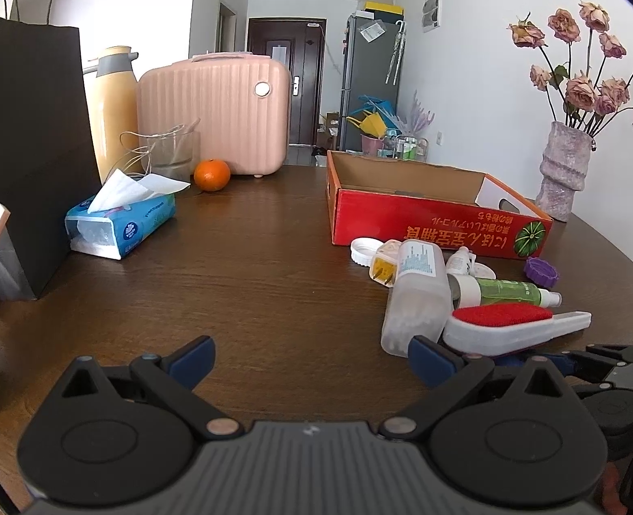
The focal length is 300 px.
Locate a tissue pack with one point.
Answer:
[120,225]

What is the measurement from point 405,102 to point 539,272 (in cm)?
267.9

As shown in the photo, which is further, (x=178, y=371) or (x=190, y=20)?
(x=190, y=20)

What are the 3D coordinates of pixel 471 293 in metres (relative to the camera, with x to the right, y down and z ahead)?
(0.129, 0.029, 0.228)

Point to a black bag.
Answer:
[35,156]

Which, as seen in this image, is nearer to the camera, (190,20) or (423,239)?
(423,239)

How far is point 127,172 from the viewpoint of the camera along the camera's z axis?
523 mm

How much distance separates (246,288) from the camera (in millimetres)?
283

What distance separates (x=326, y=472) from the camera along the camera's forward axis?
45 mm

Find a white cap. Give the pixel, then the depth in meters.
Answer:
[364,249], 0.331 meters

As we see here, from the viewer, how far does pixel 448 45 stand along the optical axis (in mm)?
1515

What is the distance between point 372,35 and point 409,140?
58.89 inches

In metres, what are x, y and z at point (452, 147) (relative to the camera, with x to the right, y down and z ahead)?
(0.832, -0.678, 1.643)

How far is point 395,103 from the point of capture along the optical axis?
277.1cm

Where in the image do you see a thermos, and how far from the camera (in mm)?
[112,111], 465 mm

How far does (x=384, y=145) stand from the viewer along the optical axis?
7.531ft

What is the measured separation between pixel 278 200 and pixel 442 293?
34.5cm

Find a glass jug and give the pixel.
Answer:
[173, 154]

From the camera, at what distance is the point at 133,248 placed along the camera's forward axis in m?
0.32

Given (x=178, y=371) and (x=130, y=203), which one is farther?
(x=130, y=203)

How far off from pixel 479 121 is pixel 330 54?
139.85 inches

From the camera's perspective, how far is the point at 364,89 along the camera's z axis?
271.0 centimetres

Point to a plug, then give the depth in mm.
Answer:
(386, 263), 290 mm
